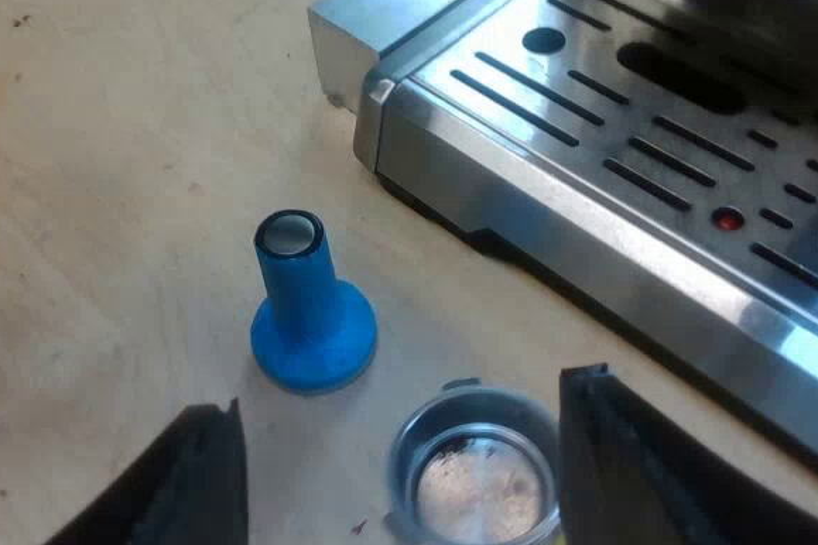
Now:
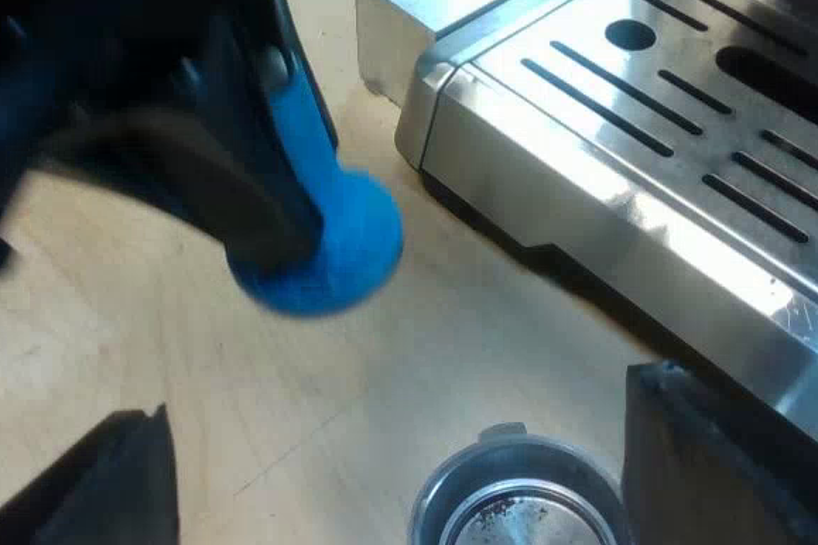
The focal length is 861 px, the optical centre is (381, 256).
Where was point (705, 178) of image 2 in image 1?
[606, 163]
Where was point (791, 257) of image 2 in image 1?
[676, 223]
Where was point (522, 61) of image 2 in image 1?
[451, 72]
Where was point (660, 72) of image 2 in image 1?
[569, 72]
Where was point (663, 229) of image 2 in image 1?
[573, 210]
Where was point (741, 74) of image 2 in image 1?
[639, 68]
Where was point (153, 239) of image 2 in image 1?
[151, 251]
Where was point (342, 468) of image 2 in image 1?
[324, 430]
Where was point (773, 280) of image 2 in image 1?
[661, 244]
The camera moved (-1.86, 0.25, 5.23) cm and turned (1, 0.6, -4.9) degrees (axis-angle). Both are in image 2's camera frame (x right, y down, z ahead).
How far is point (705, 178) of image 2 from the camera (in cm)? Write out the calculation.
In image 1: (606, 163)
Lens distortion: small
With the camera's turn undone = (606, 163) rotated by (-1, -0.6, 4.9) degrees = (603, 197)
Parallax in x = 603 - 705 = -102 px
Pixels from centre = 603 - 381 = 222 px
Depth = (focal length * move right - pixels from centre * move ahead) / parallax = (861 * (-1.86) - 222 * 5.23) / (-102) = (-1601.46 - 1161.06) / (-102) = -2762.52 / (-102) = 27.1 cm
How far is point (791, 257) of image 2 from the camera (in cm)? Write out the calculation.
In image 1: (676, 223)
Lens distortion: small
With the camera's turn undone = (676, 223) rotated by (-1, -0.6, 4.9) degrees = (667, 263)
Parallax in x = 667 - 791 = -124 px
Pixels from centre = 667 - 381 = 286 px
Depth = (focal length * move right - pixels from centre * move ahead) / parallax = (861 * (-1.86) - 286 * 5.23) / (-124) = (-1601.46 - 1495.78) / (-124) = -3097.24 / (-124) = 25.0 cm
